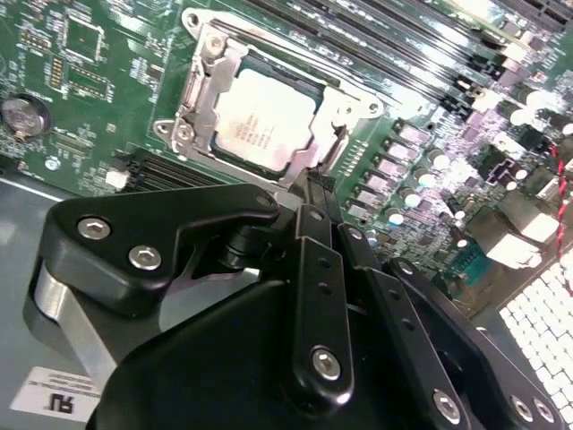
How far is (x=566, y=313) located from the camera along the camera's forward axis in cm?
16.8

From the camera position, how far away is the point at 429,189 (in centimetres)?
20.1

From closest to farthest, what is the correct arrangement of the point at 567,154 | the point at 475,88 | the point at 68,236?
1. the point at 68,236
2. the point at 475,88
3. the point at 567,154

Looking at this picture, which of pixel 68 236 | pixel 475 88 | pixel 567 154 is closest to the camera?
pixel 68 236

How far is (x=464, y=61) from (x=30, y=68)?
207mm

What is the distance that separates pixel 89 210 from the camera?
0.248 feet

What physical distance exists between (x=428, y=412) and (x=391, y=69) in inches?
5.81

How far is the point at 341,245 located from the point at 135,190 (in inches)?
5.34

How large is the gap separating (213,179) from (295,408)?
155 mm

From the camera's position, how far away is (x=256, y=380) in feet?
0.21

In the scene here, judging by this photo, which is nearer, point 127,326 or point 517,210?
point 127,326

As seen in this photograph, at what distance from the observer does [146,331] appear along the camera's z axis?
70mm

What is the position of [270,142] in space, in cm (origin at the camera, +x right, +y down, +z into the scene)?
(-0.8, -3.6, 18.0)

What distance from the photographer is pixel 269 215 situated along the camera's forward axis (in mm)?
108

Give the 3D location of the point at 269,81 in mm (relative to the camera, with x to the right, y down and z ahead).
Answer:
(-8, -61, 163)

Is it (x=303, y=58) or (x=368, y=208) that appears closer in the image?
(x=303, y=58)

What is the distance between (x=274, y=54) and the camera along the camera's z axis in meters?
0.16

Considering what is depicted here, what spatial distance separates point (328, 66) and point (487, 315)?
0.17 m

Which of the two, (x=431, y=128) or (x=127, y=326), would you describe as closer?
(x=127, y=326)

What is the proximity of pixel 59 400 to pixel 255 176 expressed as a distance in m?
0.13

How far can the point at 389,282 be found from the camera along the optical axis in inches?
3.83

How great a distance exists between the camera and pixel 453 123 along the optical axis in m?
0.18

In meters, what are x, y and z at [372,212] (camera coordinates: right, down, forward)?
(0.052, 0.000, 0.210)
